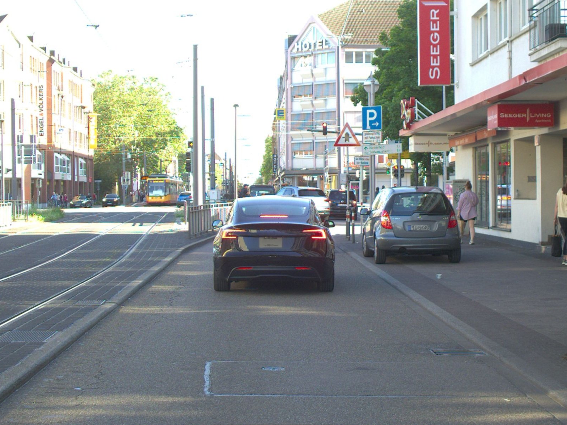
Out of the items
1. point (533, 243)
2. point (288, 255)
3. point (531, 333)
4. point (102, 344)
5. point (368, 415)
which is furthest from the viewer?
point (533, 243)

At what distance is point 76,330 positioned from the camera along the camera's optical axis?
1265cm

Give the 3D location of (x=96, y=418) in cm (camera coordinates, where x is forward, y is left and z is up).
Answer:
(810, 125, -137)

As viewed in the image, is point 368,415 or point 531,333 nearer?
point 368,415

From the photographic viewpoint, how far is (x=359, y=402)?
29.2 feet

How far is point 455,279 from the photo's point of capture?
813 inches

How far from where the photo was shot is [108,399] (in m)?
8.92

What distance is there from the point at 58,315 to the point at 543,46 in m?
17.7

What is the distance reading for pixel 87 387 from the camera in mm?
9495

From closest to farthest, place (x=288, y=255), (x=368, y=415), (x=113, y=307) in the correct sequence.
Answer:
(x=368, y=415), (x=113, y=307), (x=288, y=255)

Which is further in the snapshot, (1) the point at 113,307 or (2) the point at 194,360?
(1) the point at 113,307

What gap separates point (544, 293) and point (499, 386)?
8419mm

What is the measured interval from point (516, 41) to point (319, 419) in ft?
86.3

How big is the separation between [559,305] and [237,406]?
27.6 ft

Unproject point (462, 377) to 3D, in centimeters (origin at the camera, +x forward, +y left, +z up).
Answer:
(1013, -149, -136)

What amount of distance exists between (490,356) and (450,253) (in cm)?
1342

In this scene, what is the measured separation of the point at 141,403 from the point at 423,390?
7.17ft

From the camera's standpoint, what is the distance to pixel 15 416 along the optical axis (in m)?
8.23

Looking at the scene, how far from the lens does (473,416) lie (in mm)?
8377

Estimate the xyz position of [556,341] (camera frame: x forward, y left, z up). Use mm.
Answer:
(12249, -2742, -1286)

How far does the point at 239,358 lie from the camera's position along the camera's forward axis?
11.1 meters

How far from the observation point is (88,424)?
801cm

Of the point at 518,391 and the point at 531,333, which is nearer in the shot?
the point at 518,391
